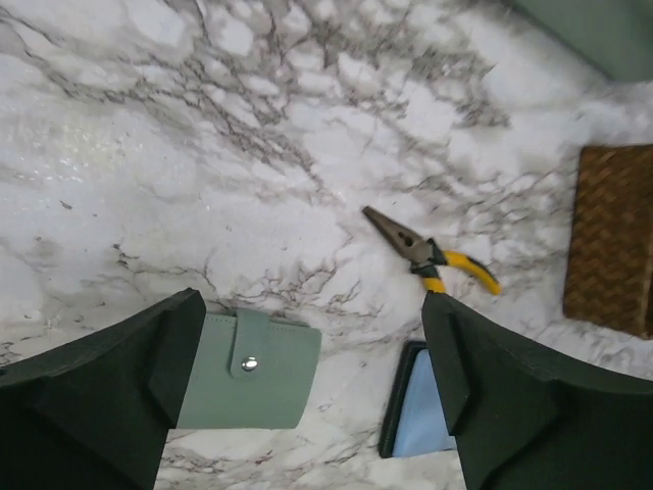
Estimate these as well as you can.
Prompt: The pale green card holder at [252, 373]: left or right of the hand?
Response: Left for the pale green card holder at [252, 373].

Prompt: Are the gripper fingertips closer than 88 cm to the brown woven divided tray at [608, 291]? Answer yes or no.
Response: yes

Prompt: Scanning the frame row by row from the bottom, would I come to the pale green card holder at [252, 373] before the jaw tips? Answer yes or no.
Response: Yes.

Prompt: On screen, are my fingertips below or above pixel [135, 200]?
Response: In the shot, the fingertips are below pixel [135, 200].

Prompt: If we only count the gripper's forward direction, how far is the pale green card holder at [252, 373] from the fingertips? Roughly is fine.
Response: Around 2 cm to go.

